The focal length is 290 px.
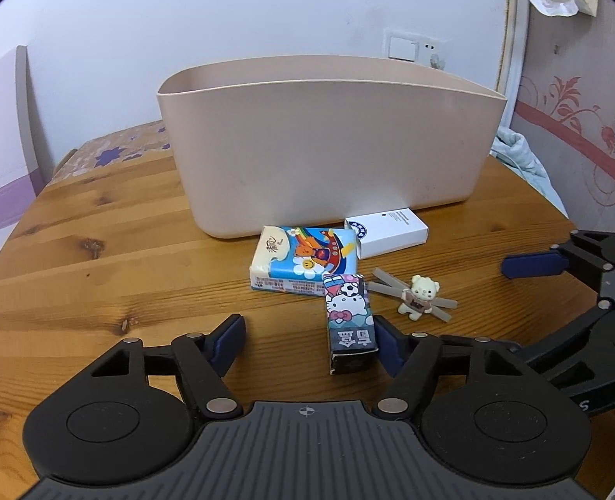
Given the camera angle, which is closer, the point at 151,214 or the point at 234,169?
the point at 234,169

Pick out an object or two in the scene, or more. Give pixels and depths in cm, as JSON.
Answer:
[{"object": "white box", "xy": [390, 232], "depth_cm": 20.6}, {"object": "cartoon tissue pack", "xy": [304, 257], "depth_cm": 17.5}, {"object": "small Hello Kitty box", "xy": [347, 312], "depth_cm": 13.9}, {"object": "beige bin", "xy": [320, 152], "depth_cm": 17.3}, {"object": "wooden table", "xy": [114, 250], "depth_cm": 21.2}, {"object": "bear-shaped clip", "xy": [419, 296], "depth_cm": 16.2}]

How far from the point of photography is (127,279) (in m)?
0.19

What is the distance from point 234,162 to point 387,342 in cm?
13.0

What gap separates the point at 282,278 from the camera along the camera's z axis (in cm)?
17.0

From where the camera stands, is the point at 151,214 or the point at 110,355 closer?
the point at 110,355

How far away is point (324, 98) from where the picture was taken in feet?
0.48

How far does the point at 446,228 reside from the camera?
0.24 m

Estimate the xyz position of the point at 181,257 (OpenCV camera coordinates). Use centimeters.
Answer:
(-9.5, 0.6, 20.6)

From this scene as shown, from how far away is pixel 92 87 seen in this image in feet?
1.30

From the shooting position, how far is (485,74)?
58.0cm

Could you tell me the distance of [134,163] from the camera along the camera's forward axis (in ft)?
1.12

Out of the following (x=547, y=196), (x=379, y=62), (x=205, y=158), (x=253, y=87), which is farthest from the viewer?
(x=547, y=196)

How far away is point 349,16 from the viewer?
0.45m

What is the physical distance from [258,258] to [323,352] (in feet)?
0.22

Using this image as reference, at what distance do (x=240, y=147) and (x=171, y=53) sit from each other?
0.47 metres

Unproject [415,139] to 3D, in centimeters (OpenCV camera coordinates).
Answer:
(7.5, -7.7, 18.2)

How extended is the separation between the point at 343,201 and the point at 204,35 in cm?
47.8
